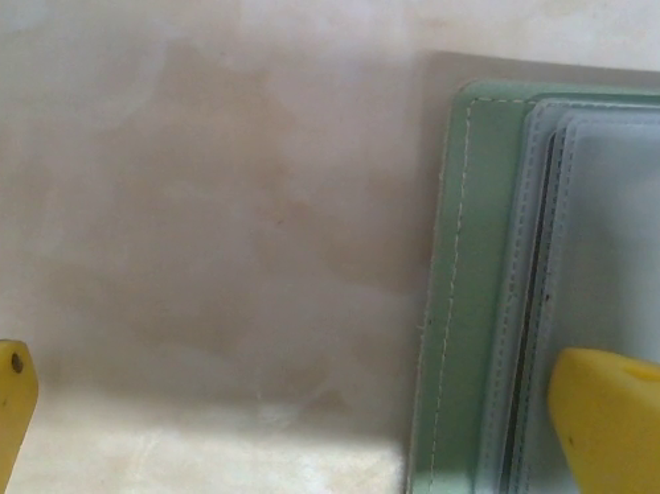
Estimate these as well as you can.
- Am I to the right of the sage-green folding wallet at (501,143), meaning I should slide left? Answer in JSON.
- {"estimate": false}
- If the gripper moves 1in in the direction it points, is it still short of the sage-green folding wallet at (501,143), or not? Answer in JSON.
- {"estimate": false}
